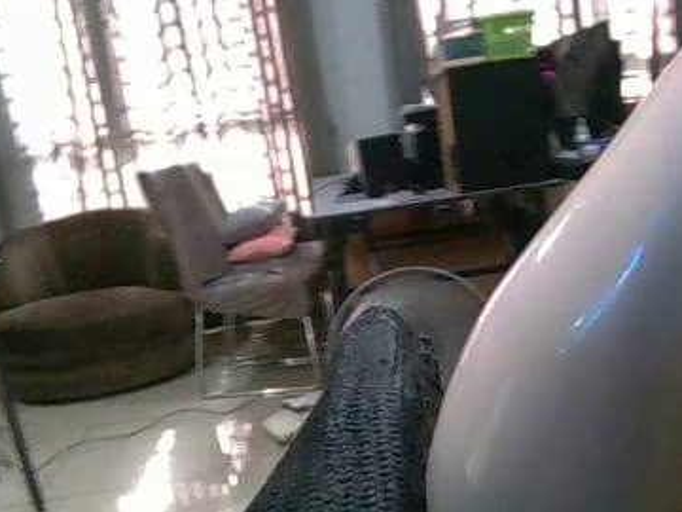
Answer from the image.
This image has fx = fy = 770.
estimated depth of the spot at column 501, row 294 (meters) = 0.066
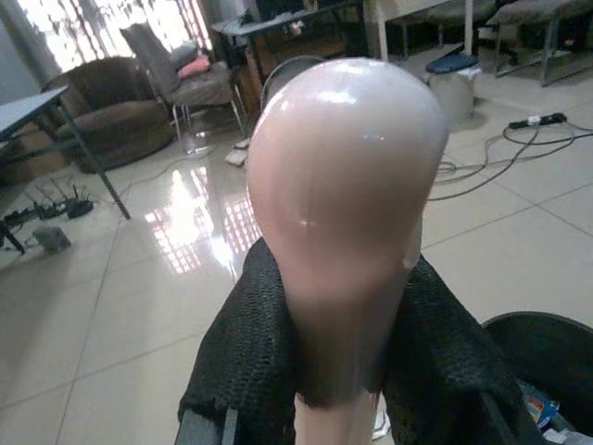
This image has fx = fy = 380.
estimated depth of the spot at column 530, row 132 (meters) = 1.462
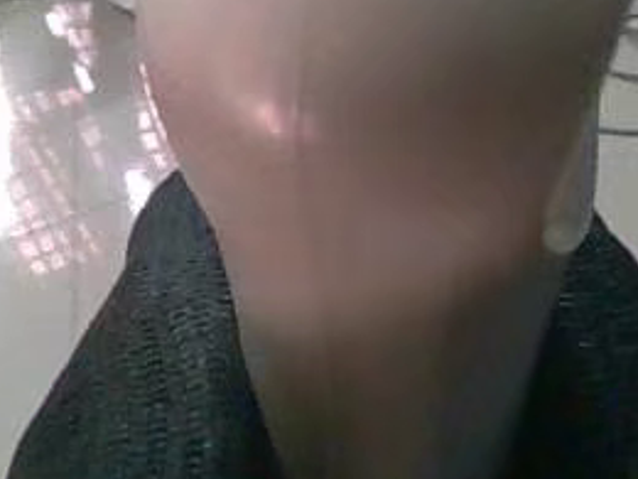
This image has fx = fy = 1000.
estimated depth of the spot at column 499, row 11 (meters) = 0.056
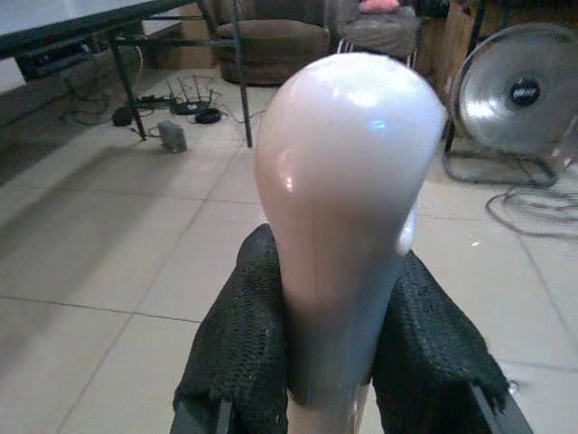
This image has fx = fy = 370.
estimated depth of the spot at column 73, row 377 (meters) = 0.763
